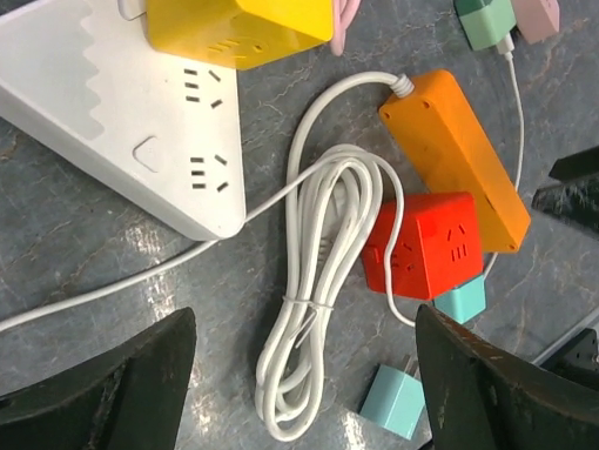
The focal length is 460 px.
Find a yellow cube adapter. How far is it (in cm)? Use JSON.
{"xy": [241, 21], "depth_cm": 17.8}
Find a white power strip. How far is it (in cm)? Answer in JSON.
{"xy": [66, 67], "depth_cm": 18.0}
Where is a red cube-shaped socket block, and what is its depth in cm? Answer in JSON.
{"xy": [437, 255], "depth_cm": 29.6}
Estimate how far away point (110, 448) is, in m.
0.09
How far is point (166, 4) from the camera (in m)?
0.19
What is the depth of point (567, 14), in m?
0.49
